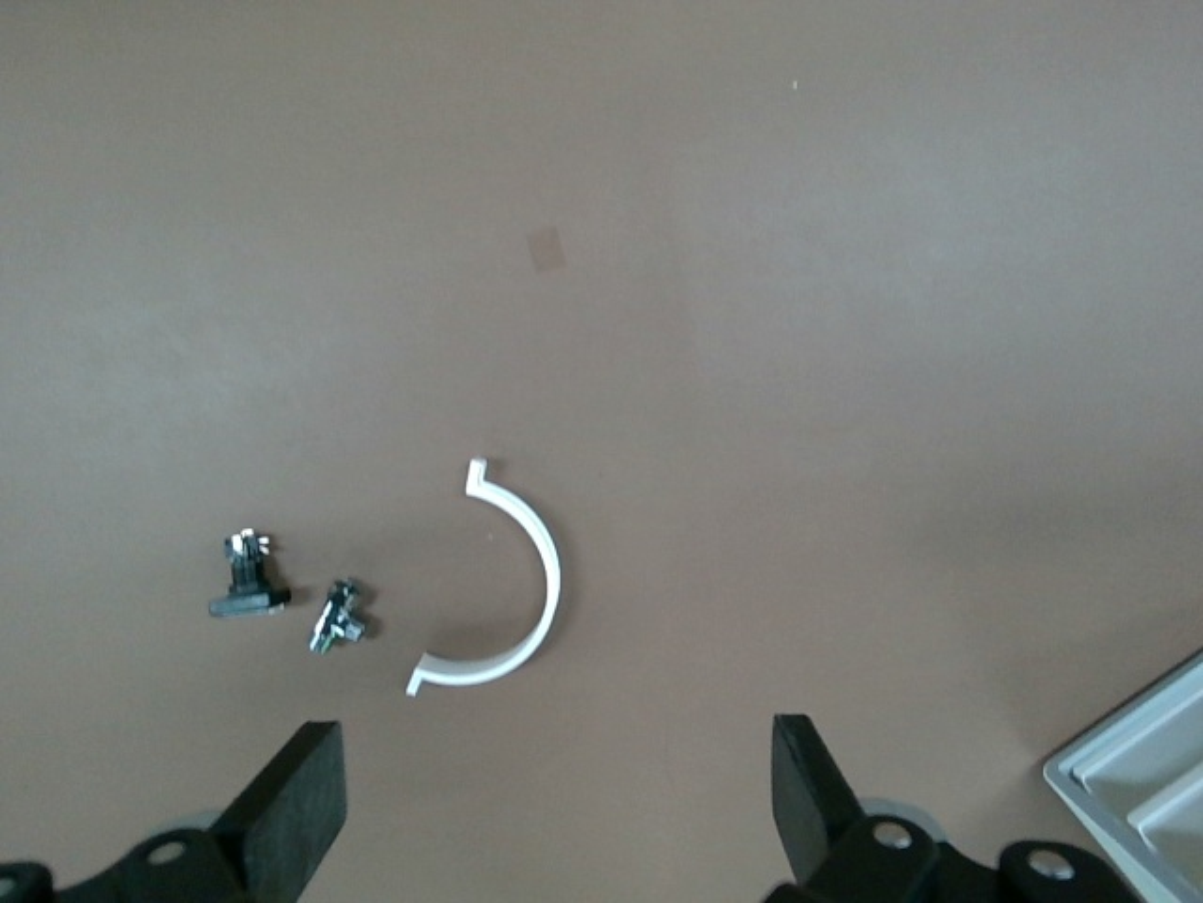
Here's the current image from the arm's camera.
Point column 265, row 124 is 0 mm above the work surface.
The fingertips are 402 mm off the work surface.
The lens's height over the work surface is 556 mm.
